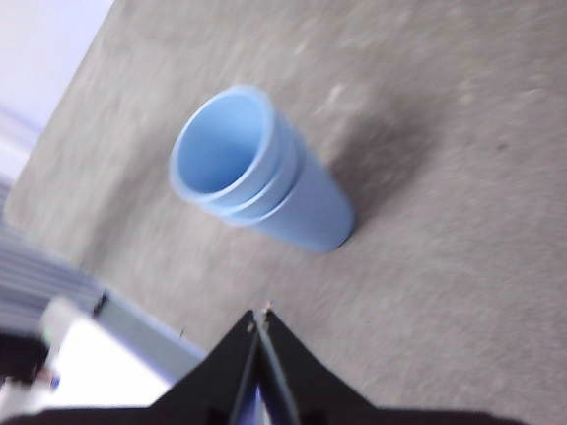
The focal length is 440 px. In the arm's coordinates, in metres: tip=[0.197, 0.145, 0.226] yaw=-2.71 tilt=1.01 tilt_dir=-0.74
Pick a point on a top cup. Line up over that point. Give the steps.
Top cup: at (226, 152)
Spot straight below the gripper: (431, 417)
Offset right in the image ~ -0.089 m
Offset up in the image ~ 0.177 m
Image right, in the arm's axes = (cos(yaw), sin(yaw)) = (cos(-2.71), sin(-2.71)) = (-0.908, -0.418)
Image up, in the arm's axes = (-sin(yaw), cos(yaw)) = (0.418, -0.908)
Move = offset right * image right + offset up * image up = -0.089 * (-0.908, -0.418) + 0.177 * (0.418, -0.908) = (0.155, -0.124) m
Goal = tip + move = (0.197, 0.145) + (0.155, -0.124) = (0.352, 0.021) m
Length of the move = sqrt(0.155**2 + (-0.124)**2) = 0.198 m
Lined up before the move (within 0.02 m)? 0.198 >= 0.02, so no
